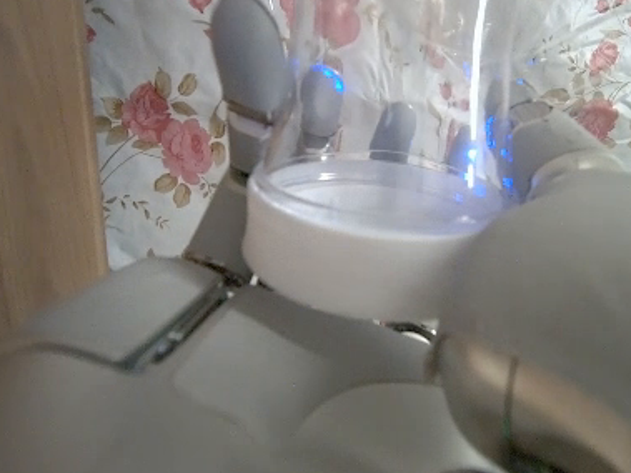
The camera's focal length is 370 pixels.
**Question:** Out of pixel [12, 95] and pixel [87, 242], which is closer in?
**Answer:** pixel [12, 95]

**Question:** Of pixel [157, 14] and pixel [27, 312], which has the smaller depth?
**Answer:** pixel [27, 312]

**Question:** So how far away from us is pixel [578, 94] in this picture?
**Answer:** around 36.4 cm

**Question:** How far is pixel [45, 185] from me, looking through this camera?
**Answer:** around 32.5 cm

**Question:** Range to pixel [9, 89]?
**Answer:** around 28.9 cm

